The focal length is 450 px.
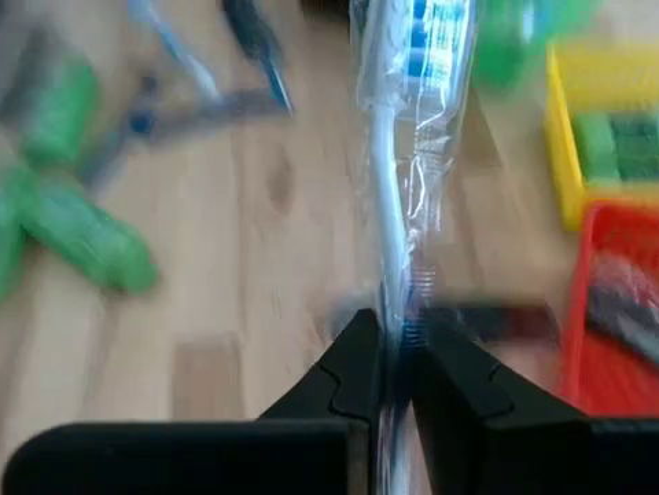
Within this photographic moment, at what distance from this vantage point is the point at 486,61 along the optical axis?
12.16 inches

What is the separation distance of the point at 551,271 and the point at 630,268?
4.1 cm

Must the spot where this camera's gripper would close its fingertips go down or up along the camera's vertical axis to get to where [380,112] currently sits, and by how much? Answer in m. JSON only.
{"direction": "up", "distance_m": 0.049}

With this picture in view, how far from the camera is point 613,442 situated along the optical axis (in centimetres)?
3.4

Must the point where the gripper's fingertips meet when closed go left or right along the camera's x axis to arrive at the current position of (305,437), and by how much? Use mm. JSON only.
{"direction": "left", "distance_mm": 19}

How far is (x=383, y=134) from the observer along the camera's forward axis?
10.0 centimetres

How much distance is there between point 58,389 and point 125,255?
0.082 meters

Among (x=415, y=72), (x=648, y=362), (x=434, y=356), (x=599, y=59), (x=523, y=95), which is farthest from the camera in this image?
(x=523, y=95)

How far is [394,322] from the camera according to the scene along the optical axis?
0.309 ft

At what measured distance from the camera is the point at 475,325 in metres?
0.245

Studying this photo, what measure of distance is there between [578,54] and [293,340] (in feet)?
0.797

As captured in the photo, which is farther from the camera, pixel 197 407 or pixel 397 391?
pixel 197 407

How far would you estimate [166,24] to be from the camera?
0.400 metres

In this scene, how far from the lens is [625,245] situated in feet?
0.744

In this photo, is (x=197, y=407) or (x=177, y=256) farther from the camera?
(x=177, y=256)

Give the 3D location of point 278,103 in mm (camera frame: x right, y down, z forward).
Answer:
(-38, -109, 342)

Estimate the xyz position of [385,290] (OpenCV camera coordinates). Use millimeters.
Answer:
(13, 10, 100)

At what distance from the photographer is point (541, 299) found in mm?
249

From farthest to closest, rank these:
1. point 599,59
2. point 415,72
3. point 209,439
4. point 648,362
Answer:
point 599,59 > point 648,362 > point 415,72 > point 209,439

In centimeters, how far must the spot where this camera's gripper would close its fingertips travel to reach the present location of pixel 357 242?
17.2

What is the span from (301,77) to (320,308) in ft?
0.638

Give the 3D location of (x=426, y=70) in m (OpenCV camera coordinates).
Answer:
(0.021, -0.039, 0.097)

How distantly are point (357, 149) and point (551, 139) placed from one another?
0.421 ft

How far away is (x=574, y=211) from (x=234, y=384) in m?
0.209

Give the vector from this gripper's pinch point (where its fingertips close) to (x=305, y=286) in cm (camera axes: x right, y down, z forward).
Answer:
(-3.1, 0.5, 16.0)

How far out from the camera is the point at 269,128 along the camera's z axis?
33.2cm
